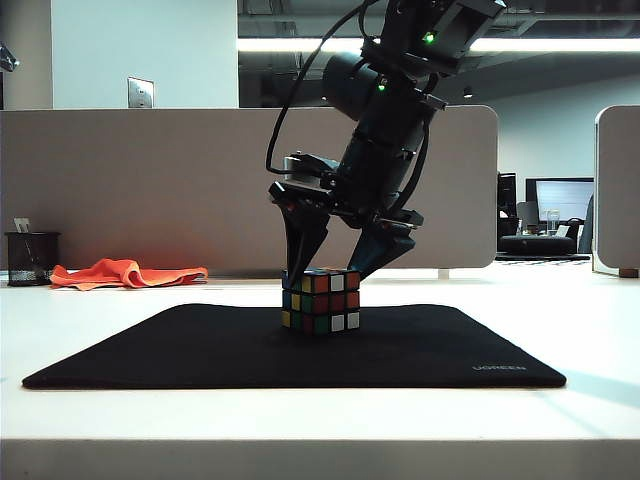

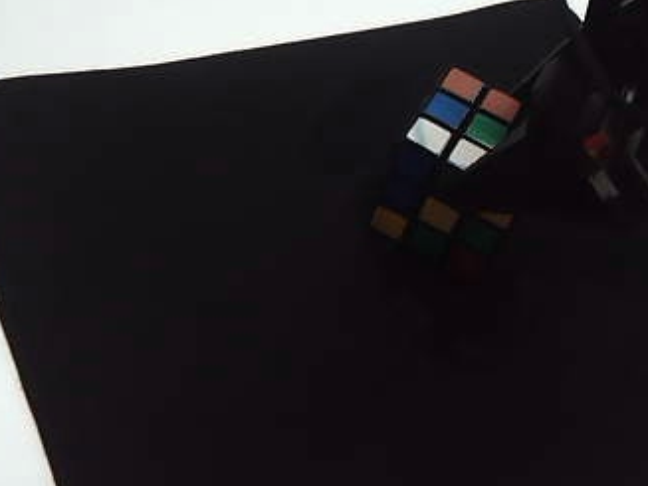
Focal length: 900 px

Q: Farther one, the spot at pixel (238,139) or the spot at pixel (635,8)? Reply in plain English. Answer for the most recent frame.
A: The spot at pixel (238,139) is farther.
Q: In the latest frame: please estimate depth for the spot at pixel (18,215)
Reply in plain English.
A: Close to 373 millimeters.
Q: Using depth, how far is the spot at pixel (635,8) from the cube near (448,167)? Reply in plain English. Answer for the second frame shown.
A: 93 millimeters or so.
